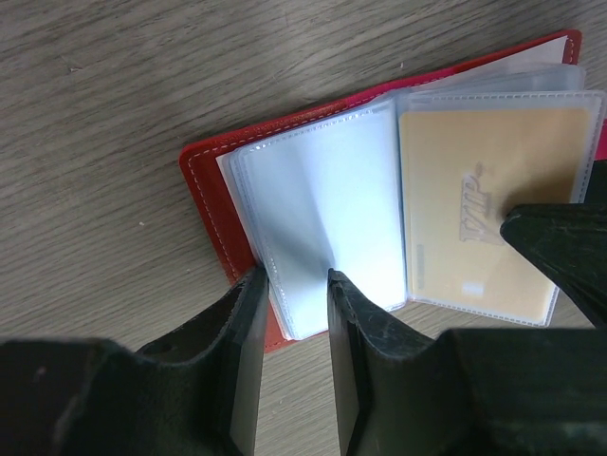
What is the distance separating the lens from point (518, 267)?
13.9cm

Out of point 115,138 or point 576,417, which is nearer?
point 576,417

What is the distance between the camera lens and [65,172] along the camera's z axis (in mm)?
114

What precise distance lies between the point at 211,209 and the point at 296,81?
0.05 meters

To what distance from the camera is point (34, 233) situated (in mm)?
120

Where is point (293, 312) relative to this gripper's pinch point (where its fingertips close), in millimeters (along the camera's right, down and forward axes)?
(-1, 17, 9)

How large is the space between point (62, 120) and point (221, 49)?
0.166 feet

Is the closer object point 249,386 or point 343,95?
point 249,386

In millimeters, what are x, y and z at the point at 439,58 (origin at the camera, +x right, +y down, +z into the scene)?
(49, -62, 133)

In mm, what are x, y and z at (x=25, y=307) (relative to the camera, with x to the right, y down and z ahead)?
(-99, 27, 131)

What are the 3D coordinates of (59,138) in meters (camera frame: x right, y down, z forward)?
(-0.072, -0.027, 0.109)

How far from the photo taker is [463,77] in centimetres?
13.3

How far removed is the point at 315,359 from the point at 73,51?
0.532ft

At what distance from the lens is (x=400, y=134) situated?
0.433ft

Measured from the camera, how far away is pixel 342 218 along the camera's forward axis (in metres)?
0.14

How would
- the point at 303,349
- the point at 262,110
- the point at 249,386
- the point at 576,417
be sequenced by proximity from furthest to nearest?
the point at 303,349 → the point at 262,110 → the point at 249,386 → the point at 576,417

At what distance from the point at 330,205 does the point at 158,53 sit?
0.239ft

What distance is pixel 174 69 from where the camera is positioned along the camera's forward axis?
110mm

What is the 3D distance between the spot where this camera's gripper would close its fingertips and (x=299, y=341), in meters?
0.05

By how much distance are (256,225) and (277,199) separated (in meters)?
0.01

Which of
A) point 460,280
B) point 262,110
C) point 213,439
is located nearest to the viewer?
point 213,439

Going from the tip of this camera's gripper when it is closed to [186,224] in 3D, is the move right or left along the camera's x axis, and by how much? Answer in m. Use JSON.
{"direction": "left", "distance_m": 0.039}

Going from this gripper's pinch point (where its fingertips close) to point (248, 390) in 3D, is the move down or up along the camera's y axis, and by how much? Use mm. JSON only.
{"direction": "down", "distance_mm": 21}

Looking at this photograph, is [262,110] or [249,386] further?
[262,110]

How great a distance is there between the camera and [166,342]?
74 mm

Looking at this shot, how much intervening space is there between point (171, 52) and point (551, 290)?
15.2 cm

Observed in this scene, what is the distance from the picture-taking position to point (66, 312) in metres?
0.14
